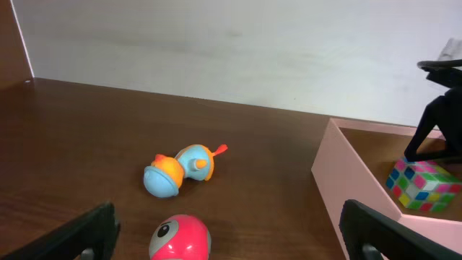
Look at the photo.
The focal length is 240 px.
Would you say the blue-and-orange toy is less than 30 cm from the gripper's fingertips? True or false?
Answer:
true
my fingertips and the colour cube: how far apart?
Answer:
35.0 cm
